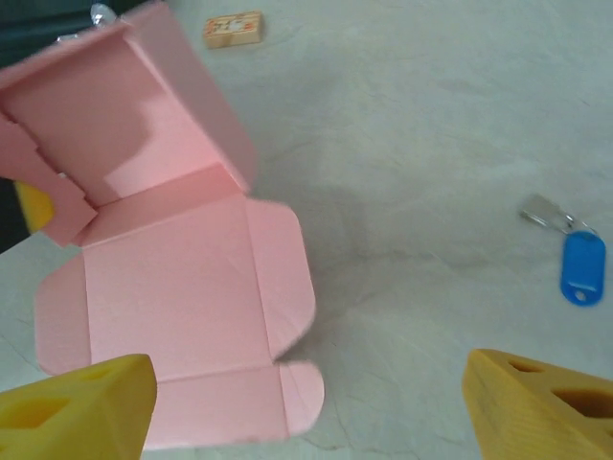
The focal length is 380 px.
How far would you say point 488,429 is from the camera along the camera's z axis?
82 millimetres

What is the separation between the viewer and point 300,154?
315 mm

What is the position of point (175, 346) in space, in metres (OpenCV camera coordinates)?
(-0.077, 0.070, 0.229)

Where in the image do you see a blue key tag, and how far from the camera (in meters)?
(582,268), 0.230 meters

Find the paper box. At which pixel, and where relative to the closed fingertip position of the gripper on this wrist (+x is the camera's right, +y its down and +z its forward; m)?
(182, 288), offset (-0.077, 0.001, 0.144)

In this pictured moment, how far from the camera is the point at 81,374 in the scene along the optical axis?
0.08m

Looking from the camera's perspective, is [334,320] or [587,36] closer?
[334,320]

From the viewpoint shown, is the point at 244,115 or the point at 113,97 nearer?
the point at 113,97

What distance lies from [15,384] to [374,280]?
287 millimetres

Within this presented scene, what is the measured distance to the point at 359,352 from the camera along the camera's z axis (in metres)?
0.24

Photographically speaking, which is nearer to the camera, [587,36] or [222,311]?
[222,311]

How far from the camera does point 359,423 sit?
0.23 metres

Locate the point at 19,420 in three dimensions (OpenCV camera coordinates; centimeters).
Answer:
(-5.3, 3.5, 7.0)

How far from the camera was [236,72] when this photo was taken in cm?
37.1

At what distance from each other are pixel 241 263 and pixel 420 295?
0.12 meters

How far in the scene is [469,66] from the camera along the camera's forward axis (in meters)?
0.31

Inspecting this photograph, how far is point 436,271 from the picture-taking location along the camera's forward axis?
0.25m

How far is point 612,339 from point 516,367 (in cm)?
19.4

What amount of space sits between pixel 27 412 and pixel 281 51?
366 millimetres
